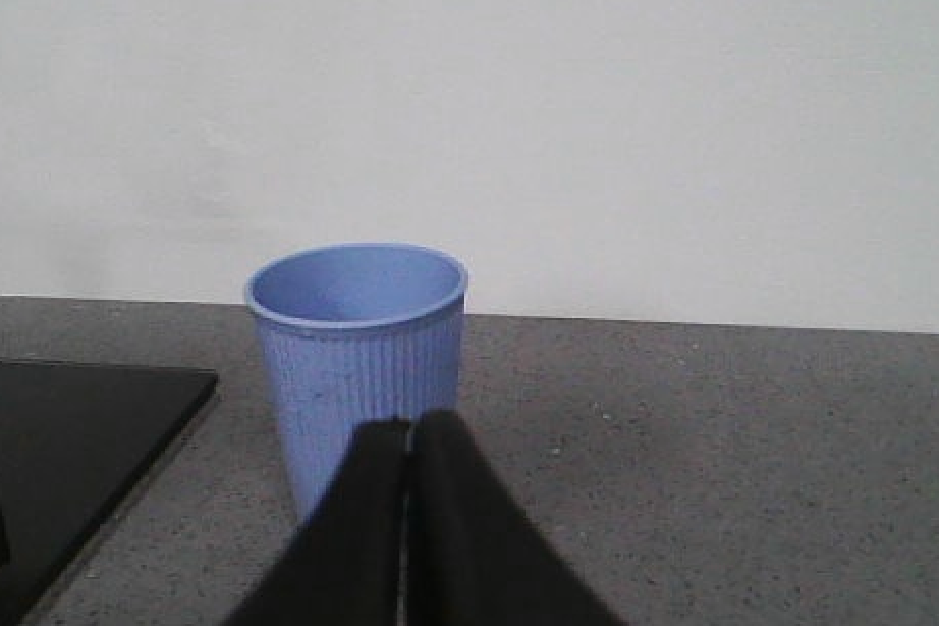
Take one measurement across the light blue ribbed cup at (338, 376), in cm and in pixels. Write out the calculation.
Physical size: about 6.8 cm
Opposite edges: (273, 392), (459, 347)
Size in the image = sqrt((459 - 273)^2 + (392 - 347)^2) = 191 px
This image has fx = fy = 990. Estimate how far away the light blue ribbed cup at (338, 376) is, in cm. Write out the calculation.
Depth = focal length * physical size / size in the image = 990 * 6.8 / 191 = 35.2 cm
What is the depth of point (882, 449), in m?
0.438
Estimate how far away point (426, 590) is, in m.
0.085
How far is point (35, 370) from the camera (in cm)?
53.4
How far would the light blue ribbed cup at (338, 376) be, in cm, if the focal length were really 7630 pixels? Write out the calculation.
Depth = focal length * physical size / size in the image = 7630 * 6.8 / 191 = 271.6 cm
